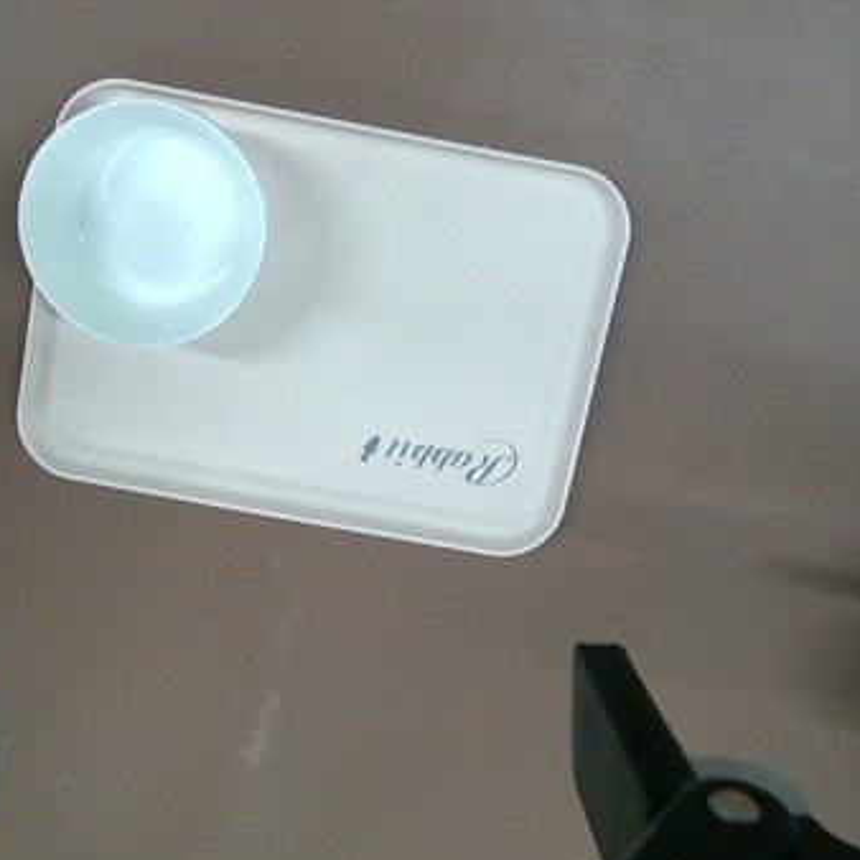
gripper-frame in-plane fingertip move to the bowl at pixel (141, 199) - Left 10 cm, up 8 cm.
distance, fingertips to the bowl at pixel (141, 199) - 38 cm.
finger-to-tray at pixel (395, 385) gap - 38 cm.
